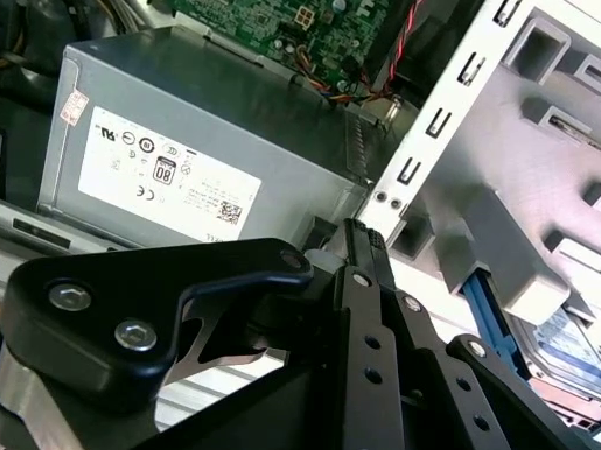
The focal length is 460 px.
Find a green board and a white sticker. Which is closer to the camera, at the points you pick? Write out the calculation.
Green board: pixel (344, 34), depth ~ 30.0 cm
White sticker: pixel (138, 169), depth ~ 20.9 cm
Depths: 20.9 < 30.0
Closer: white sticker
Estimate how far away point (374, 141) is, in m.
0.288
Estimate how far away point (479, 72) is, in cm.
16.9
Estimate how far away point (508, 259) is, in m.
0.282
